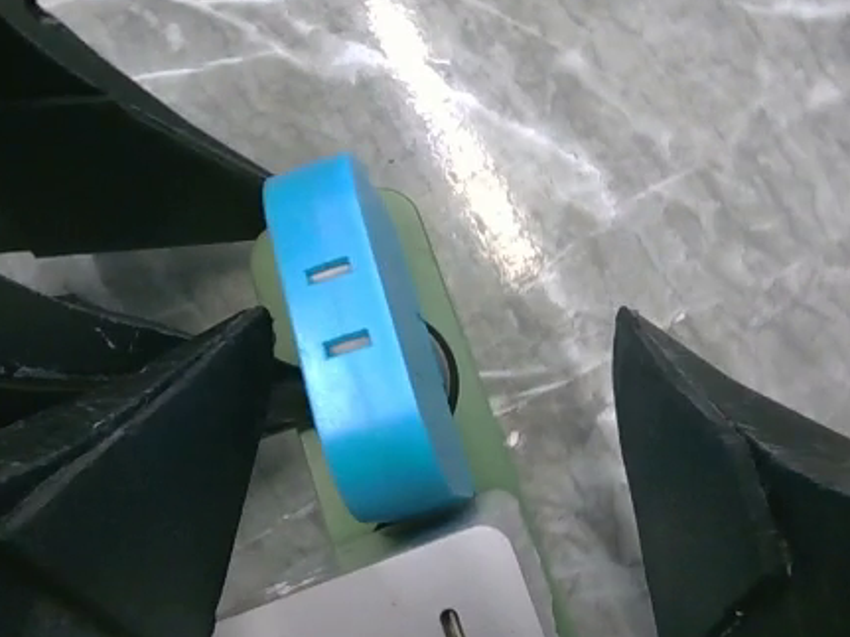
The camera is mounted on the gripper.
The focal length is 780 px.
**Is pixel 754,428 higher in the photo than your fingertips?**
no

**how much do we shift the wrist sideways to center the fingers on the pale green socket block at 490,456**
right: 12 mm

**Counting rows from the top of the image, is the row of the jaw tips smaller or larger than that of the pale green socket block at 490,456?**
smaller

